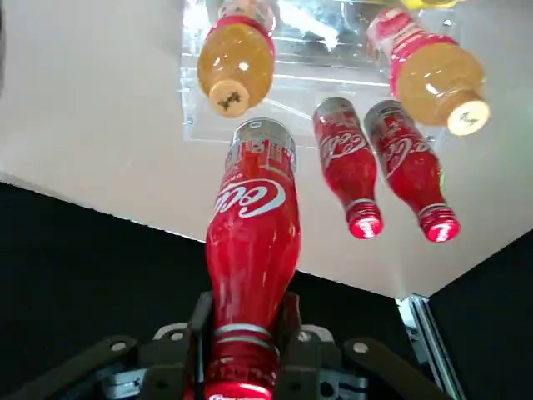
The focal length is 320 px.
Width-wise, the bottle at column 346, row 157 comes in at two inches.
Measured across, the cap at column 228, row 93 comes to one inch.
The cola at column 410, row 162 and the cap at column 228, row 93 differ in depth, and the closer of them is the cap.
